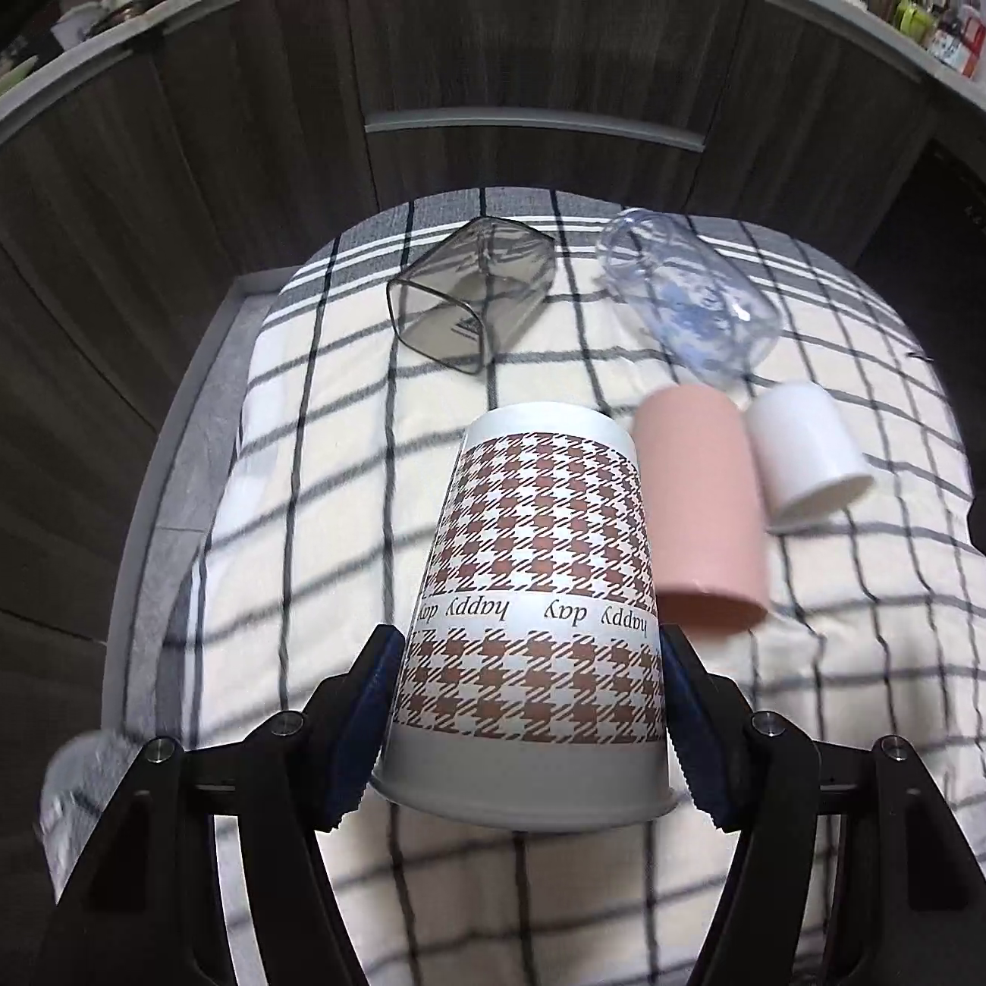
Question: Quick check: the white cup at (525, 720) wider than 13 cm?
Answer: no

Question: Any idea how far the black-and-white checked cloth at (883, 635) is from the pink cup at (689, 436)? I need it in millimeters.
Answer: approximately 187 mm

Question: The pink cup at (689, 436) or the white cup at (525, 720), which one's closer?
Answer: the white cup

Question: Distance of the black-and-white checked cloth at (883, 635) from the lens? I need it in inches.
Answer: approximately 8.6 in

